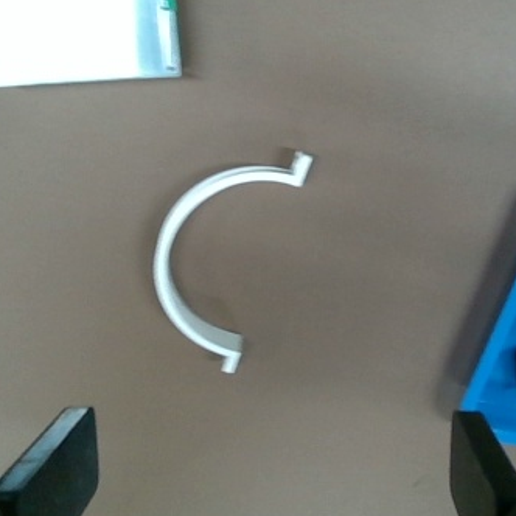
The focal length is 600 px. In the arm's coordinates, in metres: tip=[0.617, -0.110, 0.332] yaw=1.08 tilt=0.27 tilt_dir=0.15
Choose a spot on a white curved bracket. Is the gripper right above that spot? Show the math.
White curved bracket: pixel (215, 339)
Going straight down, the gripper lands at: (228, 174)
Error right in the image ≈ -0.020 m
Error up in the image ≈ -0.143 m
Image right, in the arm's axes = (cos(yaw), sin(yaw)) = (cos(1.08), sin(1.08)) = (0.471, 0.882)
Image up, in the arm's axes = (-sin(yaw), cos(yaw)) = (-0.882, 0.471)
Move = error right × image right + error up × image up = -0.020 × (0.471, 0.882) + (-0.143) × (-0.882, 0.471) = (0.117, -0.085) m
New position = tip + move = (0.617, -0.110) + (0.117, -0.085) = (0.734, -0.195) m
Length of the move = √(0.117² + (-0.085)²) = 0.145 m
Lined up (within 0.02 m)? 0.145 ≥ 0.02, so no
